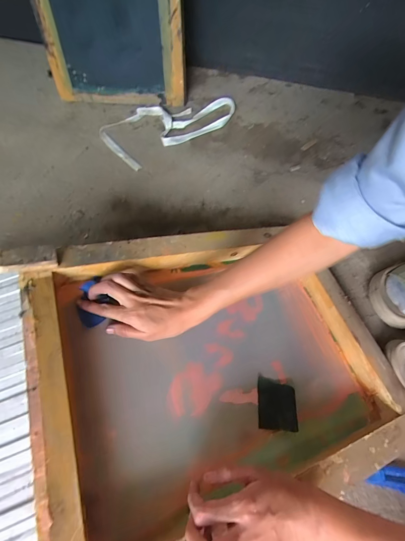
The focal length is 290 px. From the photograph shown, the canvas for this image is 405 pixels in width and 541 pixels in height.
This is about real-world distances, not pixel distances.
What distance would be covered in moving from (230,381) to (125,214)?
409 millimetres

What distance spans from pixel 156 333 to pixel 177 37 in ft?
2.502

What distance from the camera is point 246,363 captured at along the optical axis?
16.21 inches

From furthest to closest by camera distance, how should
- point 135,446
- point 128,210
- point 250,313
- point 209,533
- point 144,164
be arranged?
point 144,164, point 128,210, point 250,313, point 135,446, point 209,533

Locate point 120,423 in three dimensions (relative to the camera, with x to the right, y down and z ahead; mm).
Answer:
(-93, 173, 327)

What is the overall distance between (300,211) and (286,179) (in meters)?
0.097

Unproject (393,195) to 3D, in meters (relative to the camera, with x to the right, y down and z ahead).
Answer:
(0.173, -0.068, 0.262)

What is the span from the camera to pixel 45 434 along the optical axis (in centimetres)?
27.5

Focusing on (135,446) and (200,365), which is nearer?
(135,446)

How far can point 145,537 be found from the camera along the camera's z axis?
281 millimetres

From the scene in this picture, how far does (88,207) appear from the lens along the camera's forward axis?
654mm

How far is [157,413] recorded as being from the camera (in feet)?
1.132

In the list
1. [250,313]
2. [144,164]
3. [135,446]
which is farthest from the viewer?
[144,164]

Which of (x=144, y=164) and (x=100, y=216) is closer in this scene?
(x=100, y=216)

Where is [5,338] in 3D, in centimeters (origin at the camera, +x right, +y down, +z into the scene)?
(-25.2, 8.7, 36.8)

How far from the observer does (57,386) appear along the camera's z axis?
29.8 centimetres

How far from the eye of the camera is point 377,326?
1.663 feet

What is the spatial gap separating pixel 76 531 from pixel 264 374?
266 mm

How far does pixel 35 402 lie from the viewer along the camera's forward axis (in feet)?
0.938

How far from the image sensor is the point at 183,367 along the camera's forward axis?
1.250ft

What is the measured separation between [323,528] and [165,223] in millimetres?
517

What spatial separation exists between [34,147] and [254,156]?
56.3 centimetres
